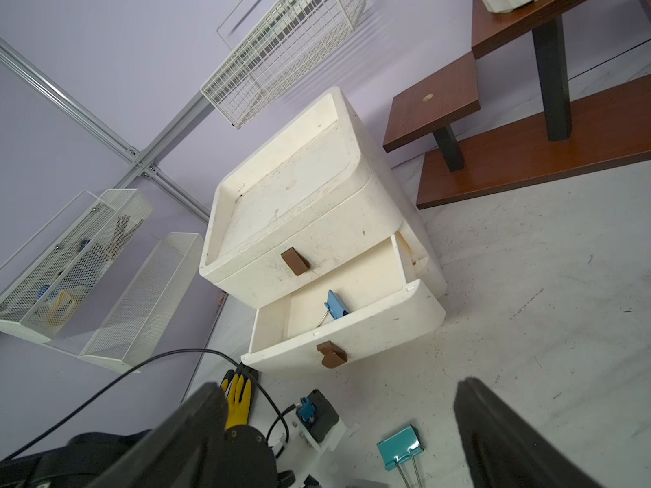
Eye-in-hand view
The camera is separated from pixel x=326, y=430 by 11.7 in.
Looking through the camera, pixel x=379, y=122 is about 23.8 in away.
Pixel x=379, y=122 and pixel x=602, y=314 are 19.3 in apart.
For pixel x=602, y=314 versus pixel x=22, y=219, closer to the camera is pixel x=602, y=314.
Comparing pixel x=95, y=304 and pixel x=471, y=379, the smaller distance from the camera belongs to pixel x=471, y=379.
